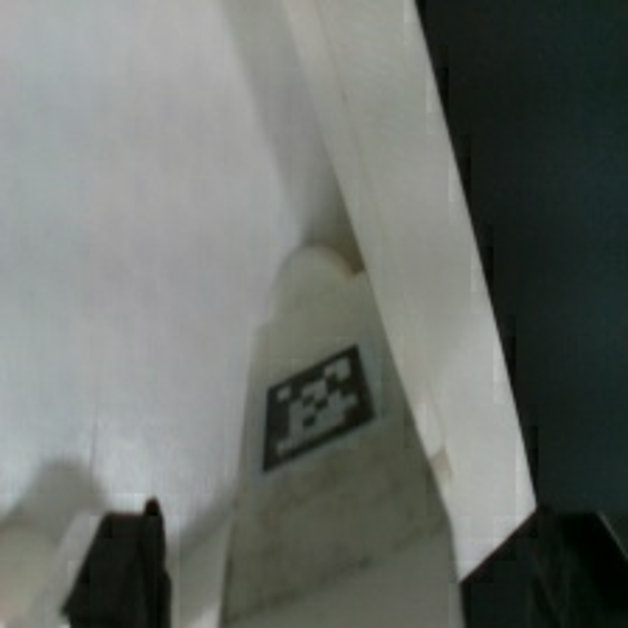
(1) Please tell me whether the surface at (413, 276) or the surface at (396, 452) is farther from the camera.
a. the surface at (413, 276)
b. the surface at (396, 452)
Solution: a
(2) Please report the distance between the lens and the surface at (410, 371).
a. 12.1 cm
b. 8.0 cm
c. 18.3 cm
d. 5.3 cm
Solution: a
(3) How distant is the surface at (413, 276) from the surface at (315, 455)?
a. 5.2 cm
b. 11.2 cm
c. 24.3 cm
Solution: a
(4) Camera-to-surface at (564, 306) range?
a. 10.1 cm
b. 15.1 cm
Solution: b
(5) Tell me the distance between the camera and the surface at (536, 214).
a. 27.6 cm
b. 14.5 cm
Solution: b
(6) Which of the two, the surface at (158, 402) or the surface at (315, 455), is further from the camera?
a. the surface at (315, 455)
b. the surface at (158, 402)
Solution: b
